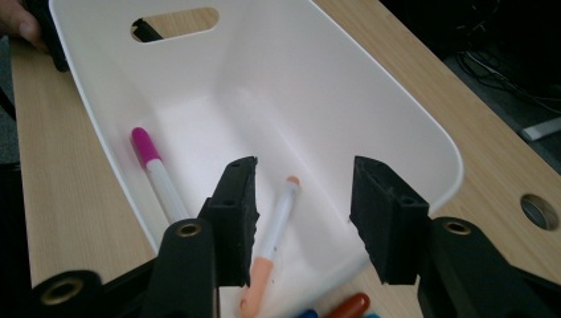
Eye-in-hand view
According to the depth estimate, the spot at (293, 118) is 32.9 cm from the camera.
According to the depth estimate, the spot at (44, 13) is 26.7 cm from the camera.
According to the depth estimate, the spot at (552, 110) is 160.8 cm from the camera.
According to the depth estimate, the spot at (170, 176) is 28.8 cm from the camera.
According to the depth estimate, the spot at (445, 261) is 5.8 cm from the camera.
